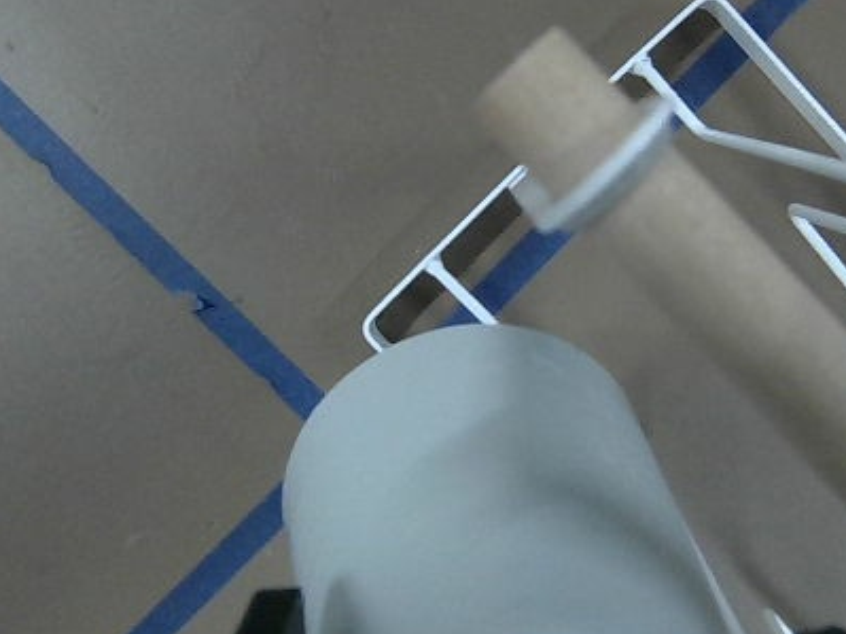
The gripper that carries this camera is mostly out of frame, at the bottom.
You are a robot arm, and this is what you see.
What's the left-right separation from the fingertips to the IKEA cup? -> Left: 0.9 cm
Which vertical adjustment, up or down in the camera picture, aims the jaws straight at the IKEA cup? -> Up
